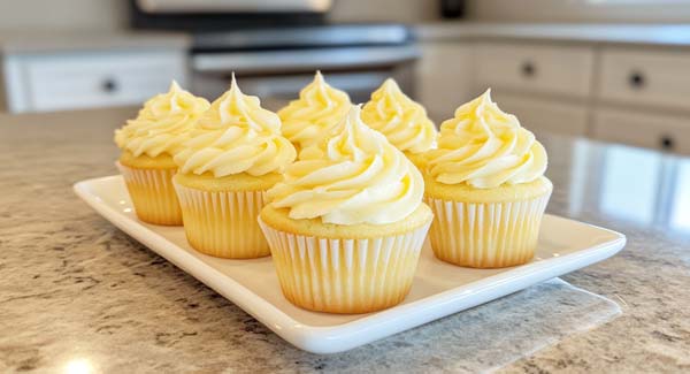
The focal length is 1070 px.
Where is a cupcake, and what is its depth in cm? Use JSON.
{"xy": [346, 222], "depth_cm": 45.3}
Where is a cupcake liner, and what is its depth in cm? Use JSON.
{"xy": [344, 269], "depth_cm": 45.8}
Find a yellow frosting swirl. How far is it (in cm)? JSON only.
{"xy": [351, 178], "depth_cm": 46.0}
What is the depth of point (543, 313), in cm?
45.9
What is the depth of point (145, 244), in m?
0.53
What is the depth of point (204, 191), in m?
0.53
